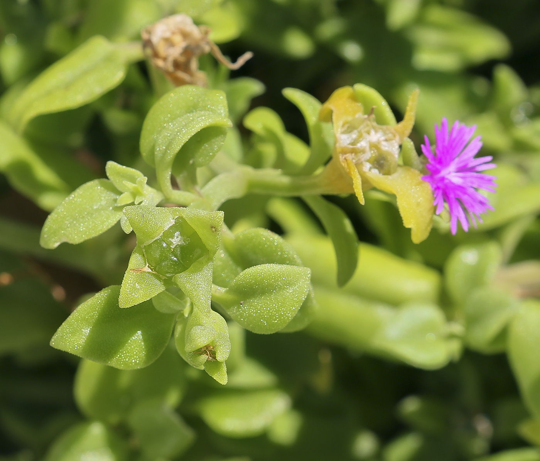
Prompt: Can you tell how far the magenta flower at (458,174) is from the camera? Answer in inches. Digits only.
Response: 3.9

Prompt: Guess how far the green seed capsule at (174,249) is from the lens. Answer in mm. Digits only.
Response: 94

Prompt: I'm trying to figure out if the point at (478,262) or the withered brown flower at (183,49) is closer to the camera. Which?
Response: withered brown flower at (183,49)

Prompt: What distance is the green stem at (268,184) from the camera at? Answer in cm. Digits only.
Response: 10.8

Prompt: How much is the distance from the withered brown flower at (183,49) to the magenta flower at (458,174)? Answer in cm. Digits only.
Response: 3.8

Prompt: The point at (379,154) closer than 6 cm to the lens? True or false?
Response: False.

